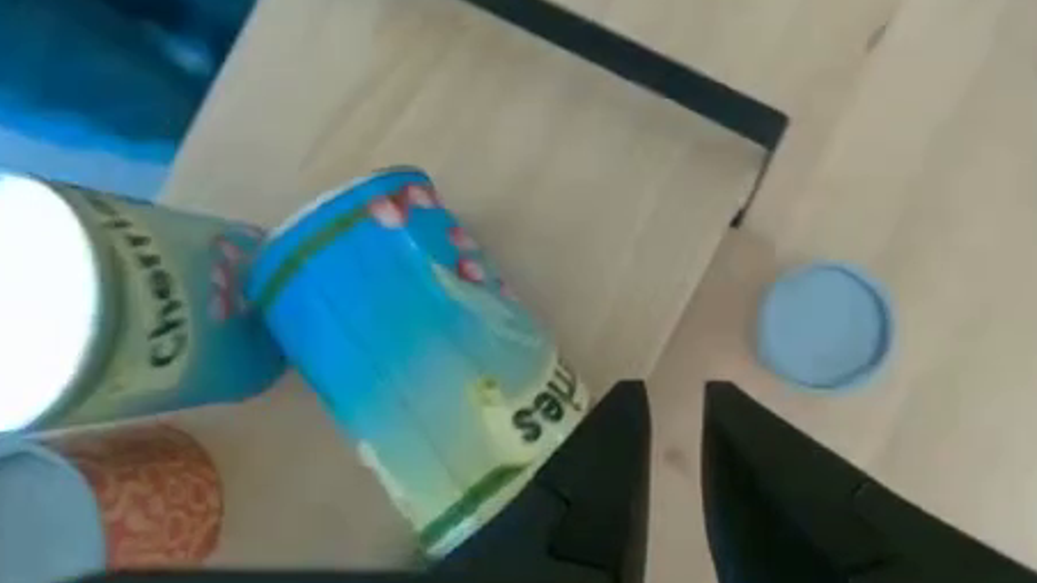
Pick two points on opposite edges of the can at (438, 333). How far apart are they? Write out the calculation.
Actual size ≈ 5.9 cm
Opposite edges: (332, 412), (506, 284)
Apparent size = sqrt((506 - 332)^2 + (412 - 284)^2) = 216 px
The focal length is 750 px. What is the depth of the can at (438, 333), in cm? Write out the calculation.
Depth = focal length * actual size / apparent size = 750 * 5.9 / 216 = 20.5 cm
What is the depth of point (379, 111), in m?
0.266
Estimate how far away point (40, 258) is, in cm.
17.5
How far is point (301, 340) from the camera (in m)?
0.204
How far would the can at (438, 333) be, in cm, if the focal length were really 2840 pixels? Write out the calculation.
Depth = focal length * actual size / apparent size = 2840 * 5.9 / 216 = 77.6 cm
